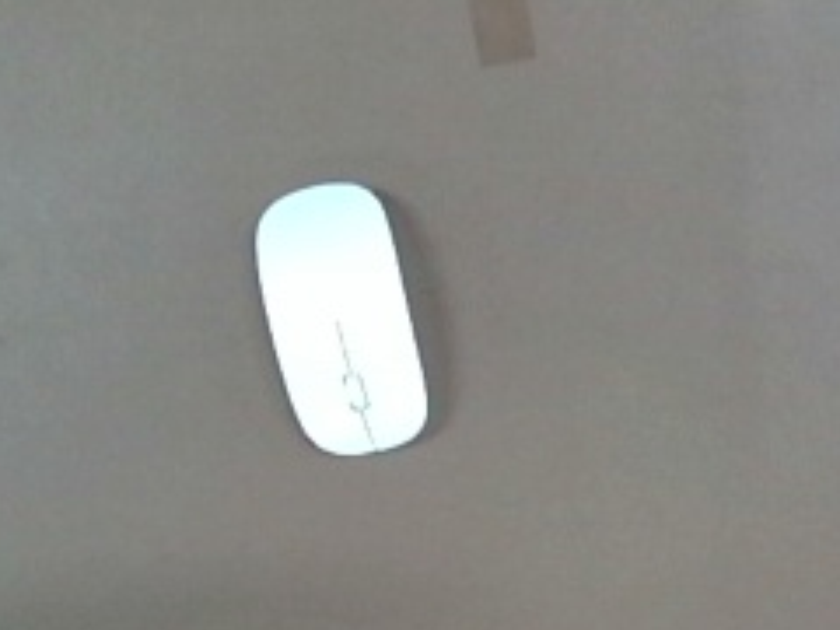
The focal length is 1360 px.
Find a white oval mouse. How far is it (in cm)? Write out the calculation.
Position in the image: (327, 253)
Opposite edges: (310, 186), (369, 453)
Apparent span = √((369 − 310)² + (453 − 186)²) = 273 px
True span ≈ 11.4 cm
Distance from the camera = focal length × true span ÷ apparent span = 1360 × 11.4 ÷ 273 = 56.8 cm
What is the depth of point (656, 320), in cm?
57.5
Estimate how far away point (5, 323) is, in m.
0.580
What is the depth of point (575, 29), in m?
0.557
